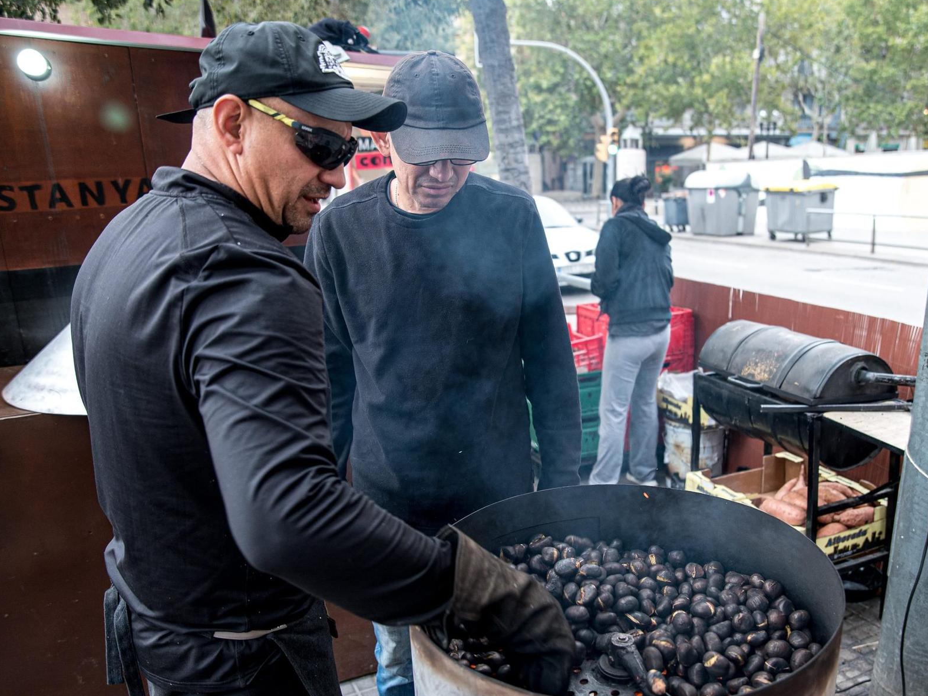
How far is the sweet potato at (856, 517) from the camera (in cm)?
425.4
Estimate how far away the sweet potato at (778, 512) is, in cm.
438.3
